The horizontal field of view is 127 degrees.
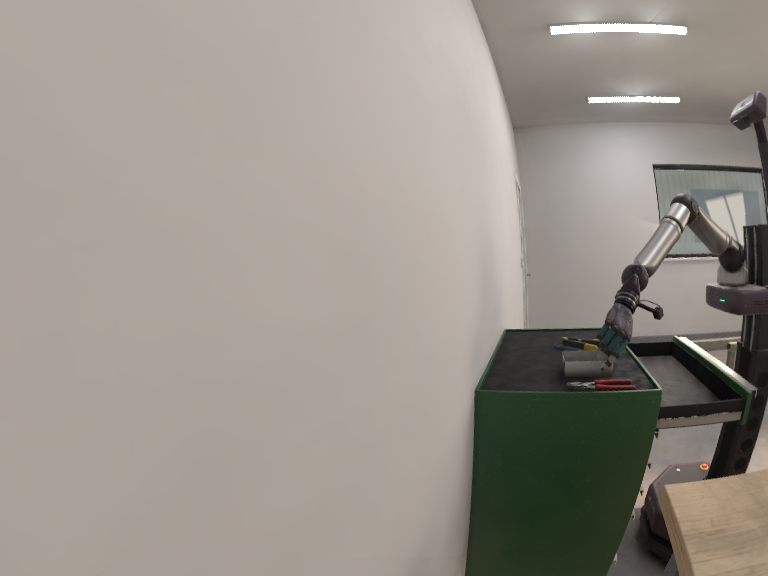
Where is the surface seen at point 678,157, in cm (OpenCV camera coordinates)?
(395.0, -175.0, 320.5)

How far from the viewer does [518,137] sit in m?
4.177

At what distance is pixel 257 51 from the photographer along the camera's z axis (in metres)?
0.185

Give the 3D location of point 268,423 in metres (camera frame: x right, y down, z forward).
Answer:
(-0.072, 0.085, 0.196)

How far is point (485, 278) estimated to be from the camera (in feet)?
3.128

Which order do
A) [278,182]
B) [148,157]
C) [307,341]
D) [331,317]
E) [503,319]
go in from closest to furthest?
1. [148,157]
2. [278,182]
3. [307,341]
4. [331,317]
5. [503,319]

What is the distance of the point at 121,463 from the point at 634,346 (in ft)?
4.944

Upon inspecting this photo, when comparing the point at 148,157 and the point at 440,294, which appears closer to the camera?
the point at 148,157

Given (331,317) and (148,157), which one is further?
(331,317)

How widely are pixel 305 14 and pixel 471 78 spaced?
1044mm

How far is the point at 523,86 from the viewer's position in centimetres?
291.8

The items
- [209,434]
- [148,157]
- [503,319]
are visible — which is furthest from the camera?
[503,319]

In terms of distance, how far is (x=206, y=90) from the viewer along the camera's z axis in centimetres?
15.3

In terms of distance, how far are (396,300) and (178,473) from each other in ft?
0.929

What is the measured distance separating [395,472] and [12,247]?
0.402 metres

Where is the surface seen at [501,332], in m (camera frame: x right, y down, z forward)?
(0.465, 0.176, 1.308)

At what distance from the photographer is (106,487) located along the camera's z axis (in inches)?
3.82

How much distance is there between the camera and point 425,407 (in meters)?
0.461

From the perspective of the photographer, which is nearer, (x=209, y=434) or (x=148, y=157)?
(x=148, y=157)

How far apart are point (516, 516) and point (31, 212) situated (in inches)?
41.46

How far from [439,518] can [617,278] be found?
4451 mm

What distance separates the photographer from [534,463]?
720 millimetres

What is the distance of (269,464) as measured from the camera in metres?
0.192
